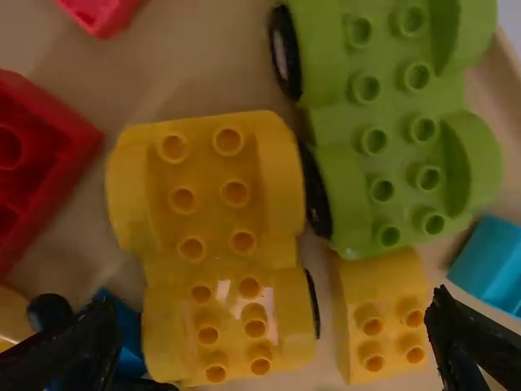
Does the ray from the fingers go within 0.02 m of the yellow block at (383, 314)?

No

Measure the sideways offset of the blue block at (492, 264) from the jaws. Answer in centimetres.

About 8.8 cm to the right, I think.

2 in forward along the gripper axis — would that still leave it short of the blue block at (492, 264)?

No

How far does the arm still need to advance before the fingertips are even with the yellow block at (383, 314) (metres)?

0.017 m.

